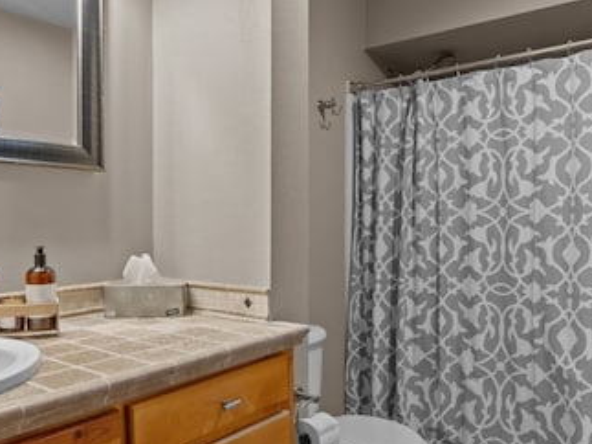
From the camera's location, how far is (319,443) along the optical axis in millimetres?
1644

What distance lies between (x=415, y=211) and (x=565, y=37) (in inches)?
46.5

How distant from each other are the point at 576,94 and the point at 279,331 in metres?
1.66

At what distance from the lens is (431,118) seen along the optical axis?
105 inches

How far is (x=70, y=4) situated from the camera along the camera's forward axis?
1.59 metres

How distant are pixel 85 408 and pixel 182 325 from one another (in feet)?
1.97

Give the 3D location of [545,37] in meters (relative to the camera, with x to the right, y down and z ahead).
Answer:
(1.23, -0.92, 2.92)

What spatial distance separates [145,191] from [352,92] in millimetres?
1479

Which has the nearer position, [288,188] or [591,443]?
[288,188]

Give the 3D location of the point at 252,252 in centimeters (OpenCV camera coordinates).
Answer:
(-14, 9, 164)

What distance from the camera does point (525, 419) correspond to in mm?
2439

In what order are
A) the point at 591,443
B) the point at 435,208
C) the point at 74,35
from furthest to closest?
1. the point at 435,208
2. the point at 591,443
3. the point at 74,35

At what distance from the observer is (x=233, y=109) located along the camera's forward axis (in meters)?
1.68

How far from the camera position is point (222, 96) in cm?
170

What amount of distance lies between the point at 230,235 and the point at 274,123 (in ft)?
1.20

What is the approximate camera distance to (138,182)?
71.1 inches

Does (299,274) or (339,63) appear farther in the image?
(339,63)

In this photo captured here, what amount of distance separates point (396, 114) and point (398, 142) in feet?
0.45

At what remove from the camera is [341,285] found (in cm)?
292

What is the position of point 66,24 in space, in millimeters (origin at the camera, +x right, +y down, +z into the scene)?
(-687, -588, 1578)

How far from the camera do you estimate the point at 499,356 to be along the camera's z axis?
2504 mm

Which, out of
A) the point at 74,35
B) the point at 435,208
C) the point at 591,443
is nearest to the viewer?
the point at 74,35

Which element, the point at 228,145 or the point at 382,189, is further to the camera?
the point at 382,189
